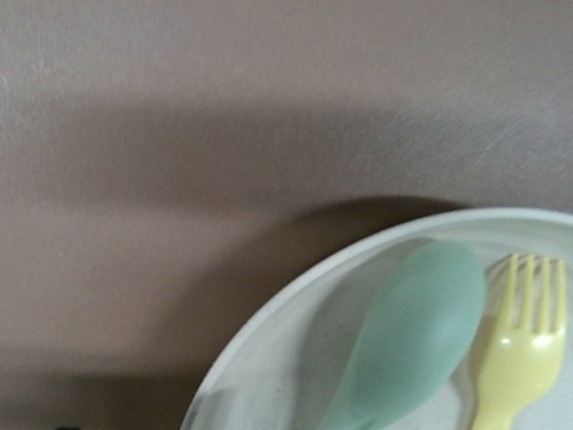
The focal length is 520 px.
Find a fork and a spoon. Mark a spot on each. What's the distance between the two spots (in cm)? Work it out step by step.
Fork: at (525, 345), depth ≈ 17.7 cm
Spoon: at (418, 330), depth ≈ 16.5 cm
Offset across the image ≈ 4.3 cm
Depth offset = 17.7 − 16.5 = 1.2 cm
Straight-line distance = √(offset across the image² + depth offset²) = √(4.3² + 1.2²) = 4.5 cm
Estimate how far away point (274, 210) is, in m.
0.168
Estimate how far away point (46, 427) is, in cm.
18.0
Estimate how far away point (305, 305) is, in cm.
17.7
